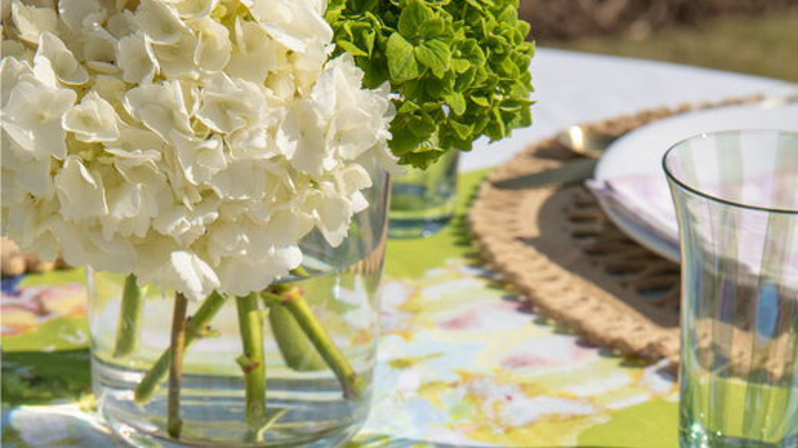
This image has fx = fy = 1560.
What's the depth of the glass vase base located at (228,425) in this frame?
22.9 inches
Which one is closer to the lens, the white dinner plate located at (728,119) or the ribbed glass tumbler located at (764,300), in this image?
the ribbed glass tumbler
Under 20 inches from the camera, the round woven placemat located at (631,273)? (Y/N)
N
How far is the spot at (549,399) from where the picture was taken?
24.9 inches
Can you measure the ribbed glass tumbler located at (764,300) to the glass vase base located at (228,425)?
7.9 inches
